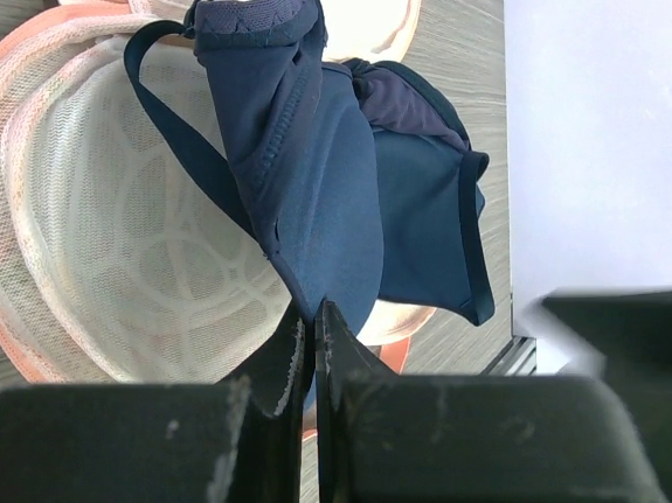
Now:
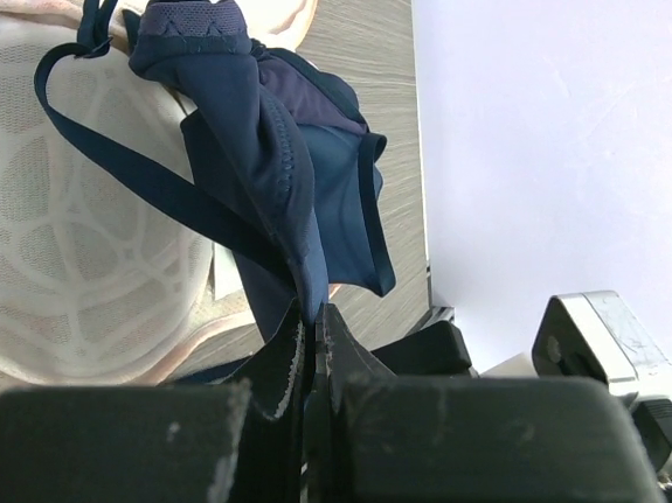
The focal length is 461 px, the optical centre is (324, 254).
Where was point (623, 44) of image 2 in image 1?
out of view
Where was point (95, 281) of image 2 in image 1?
[203, 300]
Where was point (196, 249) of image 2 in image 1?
hidden
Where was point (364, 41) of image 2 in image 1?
[458, 59]
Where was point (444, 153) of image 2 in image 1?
[531, 175]
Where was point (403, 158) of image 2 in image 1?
[492, 179]
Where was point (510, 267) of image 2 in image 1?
hidden
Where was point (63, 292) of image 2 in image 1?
[175, 310]
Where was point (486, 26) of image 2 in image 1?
[583, 41]
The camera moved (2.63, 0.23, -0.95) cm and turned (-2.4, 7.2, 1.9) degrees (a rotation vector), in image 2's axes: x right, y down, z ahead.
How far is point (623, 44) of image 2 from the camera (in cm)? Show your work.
In image 1: out of view, so can't triangulate
Depth ≈ 51.9 cm
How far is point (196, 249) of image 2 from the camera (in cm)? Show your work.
In image 1: hidden, so can't triangulate
Depth ≈ 26.6 cm
